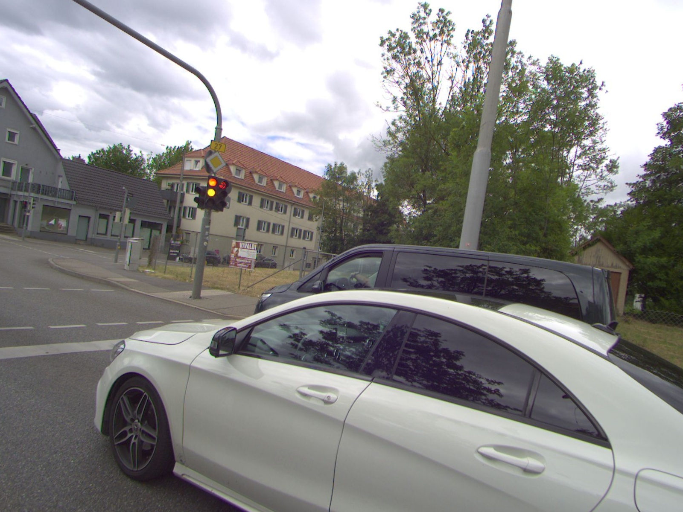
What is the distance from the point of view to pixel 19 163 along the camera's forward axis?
126 ft

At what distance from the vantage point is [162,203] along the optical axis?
152 feet

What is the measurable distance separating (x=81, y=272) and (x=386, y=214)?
117ft

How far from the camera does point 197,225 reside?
5041cm

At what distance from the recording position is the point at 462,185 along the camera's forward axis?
35.4 feet

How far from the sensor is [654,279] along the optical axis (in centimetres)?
1970

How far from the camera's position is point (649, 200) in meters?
21.3

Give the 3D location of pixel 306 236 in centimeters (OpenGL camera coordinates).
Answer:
(-529, 283, -6496)

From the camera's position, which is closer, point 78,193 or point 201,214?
point 78,193

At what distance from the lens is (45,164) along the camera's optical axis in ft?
131

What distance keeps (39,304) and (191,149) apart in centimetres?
5847

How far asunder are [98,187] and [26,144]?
19.9 ft

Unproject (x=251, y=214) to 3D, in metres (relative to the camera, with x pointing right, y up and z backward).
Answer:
(-11.41, 5.09, -54.86)

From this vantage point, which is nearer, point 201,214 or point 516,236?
point 516,236

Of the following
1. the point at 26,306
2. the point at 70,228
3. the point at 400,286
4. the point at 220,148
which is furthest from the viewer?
the point at 70,228

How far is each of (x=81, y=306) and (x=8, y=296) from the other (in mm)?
1454

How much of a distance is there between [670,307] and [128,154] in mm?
53379

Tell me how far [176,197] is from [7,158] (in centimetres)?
1613

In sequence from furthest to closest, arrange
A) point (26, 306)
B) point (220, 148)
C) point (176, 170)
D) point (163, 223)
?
1. point (176, 170)
2. point (163, 223)
3. point (220, 148)
4. point (26, 306)

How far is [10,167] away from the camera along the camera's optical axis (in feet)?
125

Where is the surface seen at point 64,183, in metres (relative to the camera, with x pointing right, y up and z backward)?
(-24.79, 6.22, -39.60)

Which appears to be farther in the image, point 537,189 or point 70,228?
point 70,228

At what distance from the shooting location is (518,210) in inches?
488
